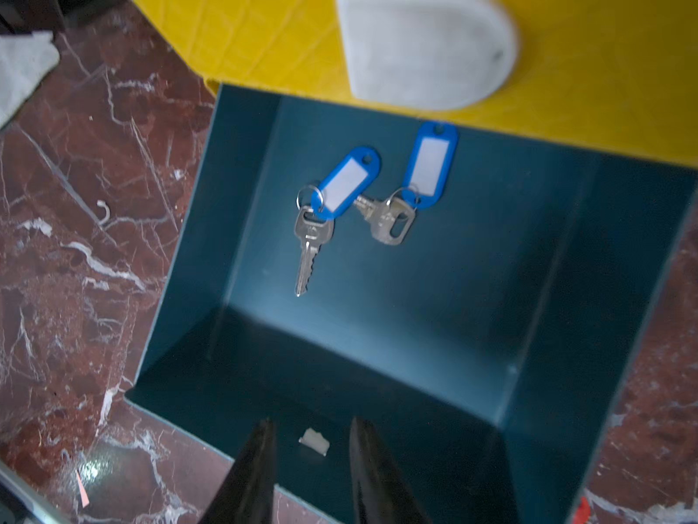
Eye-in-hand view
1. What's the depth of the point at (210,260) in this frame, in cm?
approx. 18.0 cm
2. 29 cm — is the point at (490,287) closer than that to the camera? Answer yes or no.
yes
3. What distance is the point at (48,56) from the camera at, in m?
approx. 0.316 m
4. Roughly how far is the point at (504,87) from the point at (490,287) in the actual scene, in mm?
approx. 124 mm
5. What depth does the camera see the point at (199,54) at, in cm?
approx. 10.2 cm
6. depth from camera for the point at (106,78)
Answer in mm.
approx. 309 mm
